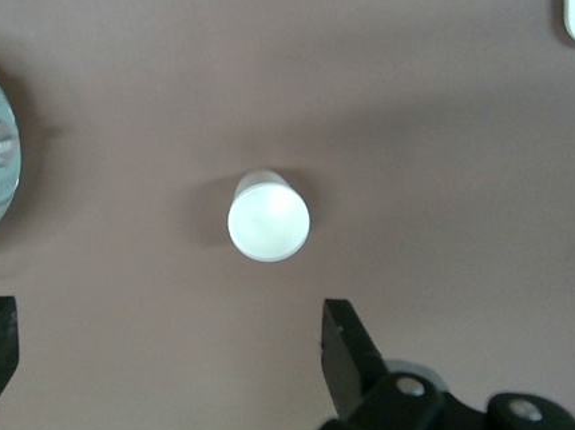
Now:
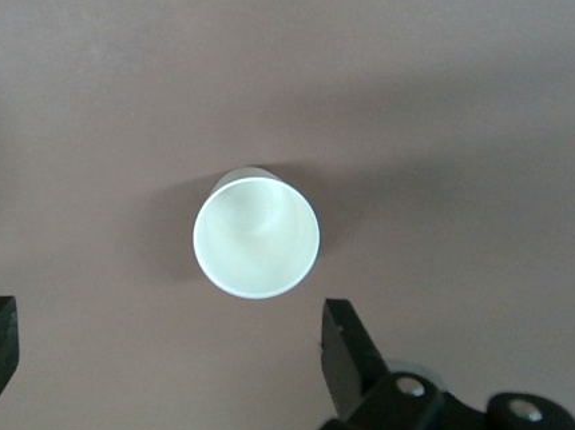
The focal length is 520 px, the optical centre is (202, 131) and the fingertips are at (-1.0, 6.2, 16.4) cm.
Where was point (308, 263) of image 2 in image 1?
[301, 240]
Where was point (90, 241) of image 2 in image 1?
[149, 217]
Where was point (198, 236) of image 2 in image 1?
[231, 222]
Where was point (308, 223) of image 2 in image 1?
[302, 215]
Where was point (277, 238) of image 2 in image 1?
[282, 225]
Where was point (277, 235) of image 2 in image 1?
[282, 223]
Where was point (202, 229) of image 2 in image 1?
[232, 215]
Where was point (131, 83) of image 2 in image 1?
[183, 109]
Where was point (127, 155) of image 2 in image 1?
[178, 159]
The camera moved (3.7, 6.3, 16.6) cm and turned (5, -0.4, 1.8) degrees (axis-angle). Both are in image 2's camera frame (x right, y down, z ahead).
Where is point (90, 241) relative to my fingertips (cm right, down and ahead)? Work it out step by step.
Same point in image 1: (149, 217)
Lens distortion: small
Without the rotation = (149, 217) rotated by (-5, 0.4, -1.8) degrees = (155, 266)
Disparity in x = 155 - 90 = 65 px
Pixels from centre = 155 - 202 = -47 px
Depth = (focal length · move right - pixels from centre · move ahead) / disparity = (520 · 3.7 - (-47) · 16.6) / 65 = (1924 - (-780.2)) / 65 = 2704.2 / 65 = 41.6 cm
Right of the camera = (x - centre x) · depth / focal length = (90 - 202) · 41.6 / 520 = -9.0 cm
Down from the camera = (y - centre y) · depth / focal length = (241 - 131) · 41.6 / 520 = 8.8 cm
Offset = (right, down, depth) - fingertips = (-9.0, 8.8, 41.6) - (-1.0, 6.2, 16.4) = (-8.0, 2.6, 25.2) cm
Between the fingers? no
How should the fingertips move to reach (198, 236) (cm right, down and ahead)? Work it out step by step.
Same point in image 1: (231, 222)
Lens distortion: small
Without the rotation = (231, 222) rotated by (-5, 0.4, -1.8) degrees = (239, 269)
Disparity in x = 239 - 198 = 41 px
Pixels from centre = 239 - 202 = 37 px
Depth = (focal length · move right - pixels from centre · move ahead) / disparity = (520 · 3.7 - 37 · 16.6) / 41 = (1924 - 614.2) / 41 = 1309.8 / 41 = 31.9 cm
Right of the camera = (x - centre x) · depth / focal length = (198 - 202) · 31.9 / 520 = -0.2 cm
Down from the camera = (y - centre y) · depth / focal length = (236 - 131) · 31.9 / 520 = 6.4 cm
Offset = (right, down, depth) - fingertips = (-0.2, 6.4, 31.9) - (-1.0, 6.2, 16.4) = (0.8, 0.2, 15.5) cm
Between the fingers? no
